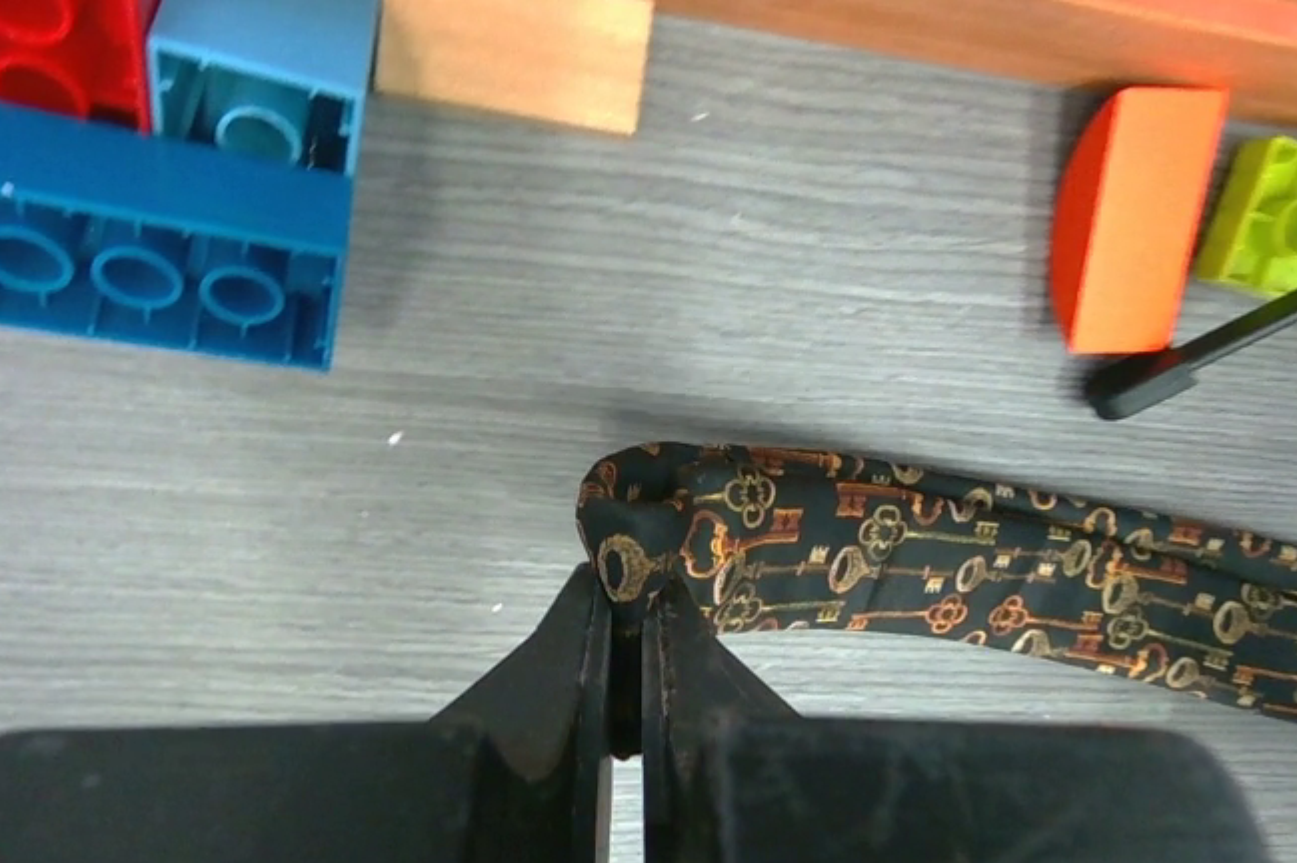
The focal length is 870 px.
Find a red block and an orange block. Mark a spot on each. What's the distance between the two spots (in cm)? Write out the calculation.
Red block: pixel (46, 54), depth ≈ 12.9 cm
Orange block: pixel (1140, 168), depth ≈ 17.9 cm
Gap in the image plane ≈ 19.4 cm
Depth gap = 17.9 − 12.9 = 5.0 cm
Distance = √(gap in the image plane² + depth gap²) = √(19.4² + 5.0²) = 20.0 cm
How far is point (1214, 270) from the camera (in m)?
0.194
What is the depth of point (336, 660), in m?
0.200
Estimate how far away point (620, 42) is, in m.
0.164
